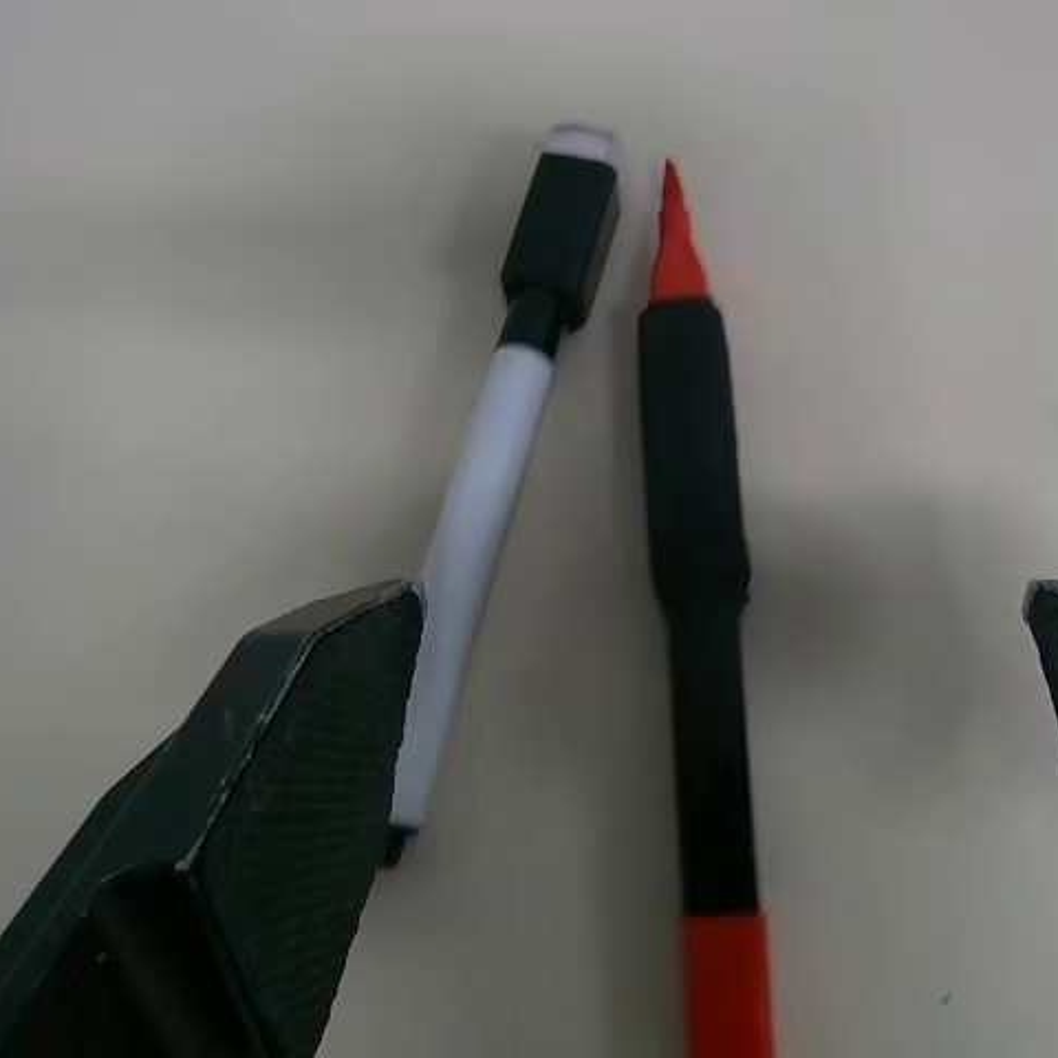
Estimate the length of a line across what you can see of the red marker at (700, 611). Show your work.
Real span ≈ 1.0 cm
Edge pixels: (664, 614), (741, 608)
Span in the image = sqrt((741 - 664)^2 + (614 - 608)^2) = 77 px
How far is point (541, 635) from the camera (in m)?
0.118
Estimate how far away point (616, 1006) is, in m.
0.103
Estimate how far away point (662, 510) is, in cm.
12.1
